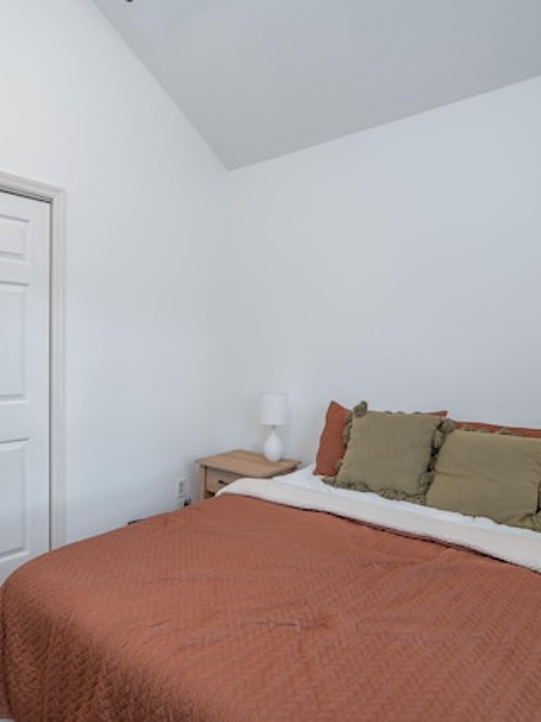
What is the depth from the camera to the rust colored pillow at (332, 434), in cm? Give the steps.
Opposite edges: (340, 403), (325, 477)
True size parallel to the image plane ≈ 39.3 cm
Size in pixels = √((340 − 325)² + (477 − 403)²) = 76 px
Focal length ≈ 480 px
Depth = focal length × true size / size in pixels = 480 × 39.3 / 76 = 248.2 cm
